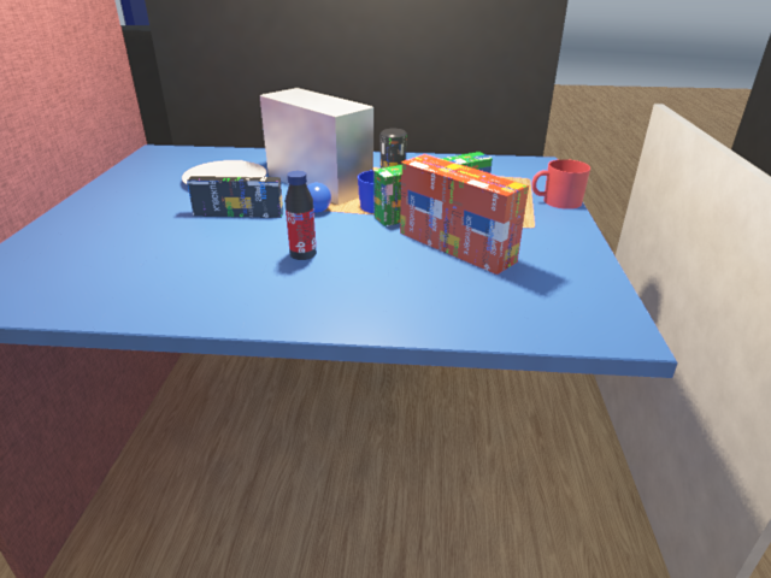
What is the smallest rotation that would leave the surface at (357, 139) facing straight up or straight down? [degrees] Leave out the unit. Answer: 90
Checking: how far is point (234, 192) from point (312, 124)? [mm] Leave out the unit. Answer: 201
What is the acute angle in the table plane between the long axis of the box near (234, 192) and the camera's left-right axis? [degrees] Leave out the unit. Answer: 2
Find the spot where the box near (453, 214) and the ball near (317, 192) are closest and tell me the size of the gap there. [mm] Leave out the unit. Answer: 159
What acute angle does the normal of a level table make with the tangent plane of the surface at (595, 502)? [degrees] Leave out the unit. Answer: 90
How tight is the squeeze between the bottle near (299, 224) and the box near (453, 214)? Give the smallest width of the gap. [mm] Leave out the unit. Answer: 162
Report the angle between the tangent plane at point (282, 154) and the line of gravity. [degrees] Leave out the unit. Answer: 0
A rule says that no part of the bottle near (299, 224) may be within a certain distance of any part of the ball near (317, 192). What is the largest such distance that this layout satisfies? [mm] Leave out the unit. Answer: 125
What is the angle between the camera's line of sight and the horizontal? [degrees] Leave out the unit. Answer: 32
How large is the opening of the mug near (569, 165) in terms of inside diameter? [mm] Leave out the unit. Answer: 76
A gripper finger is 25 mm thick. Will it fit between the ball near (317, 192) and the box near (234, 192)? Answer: Yes
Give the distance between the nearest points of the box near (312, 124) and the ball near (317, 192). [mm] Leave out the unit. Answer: 19
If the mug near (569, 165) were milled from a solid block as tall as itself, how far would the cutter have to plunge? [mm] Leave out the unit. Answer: 72
